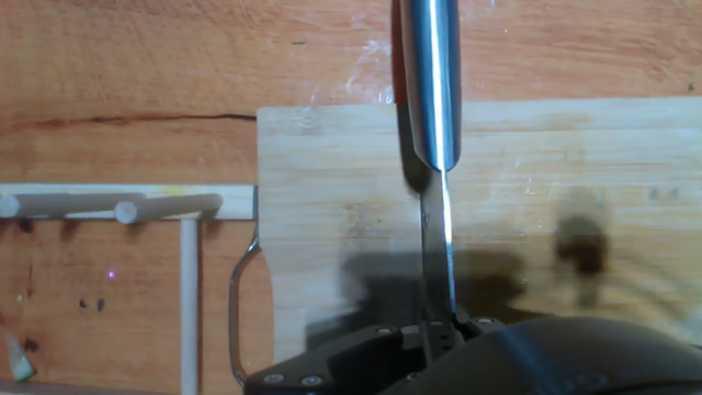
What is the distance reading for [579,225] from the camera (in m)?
0.264

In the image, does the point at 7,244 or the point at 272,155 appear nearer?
the point at 272,155

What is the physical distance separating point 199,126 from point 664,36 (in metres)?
0.270

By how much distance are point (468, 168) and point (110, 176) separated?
21.0cm

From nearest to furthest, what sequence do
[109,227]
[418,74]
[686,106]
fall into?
[418,74] < [686,106] < [109,227]

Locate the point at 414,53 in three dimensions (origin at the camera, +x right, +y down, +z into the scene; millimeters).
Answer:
(21, -55, 185)

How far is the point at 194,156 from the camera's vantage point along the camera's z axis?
295mm

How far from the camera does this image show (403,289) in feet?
0.883

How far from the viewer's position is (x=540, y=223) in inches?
10.43

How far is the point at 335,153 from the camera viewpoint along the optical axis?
0.272 m

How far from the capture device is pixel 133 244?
29.7 centimetres

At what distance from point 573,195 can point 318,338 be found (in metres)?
0.157

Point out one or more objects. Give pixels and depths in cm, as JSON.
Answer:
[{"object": "board", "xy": [548, 154], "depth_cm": 26.5}, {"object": "knife", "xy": [431, 89], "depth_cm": 18.1}]

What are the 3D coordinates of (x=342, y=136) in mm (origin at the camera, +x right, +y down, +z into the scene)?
(-8, -34, 272)

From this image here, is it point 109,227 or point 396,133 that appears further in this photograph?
point 109,227

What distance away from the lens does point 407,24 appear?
0.187 metres

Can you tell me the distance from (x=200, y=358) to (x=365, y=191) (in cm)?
14.0

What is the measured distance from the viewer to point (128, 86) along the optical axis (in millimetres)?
297
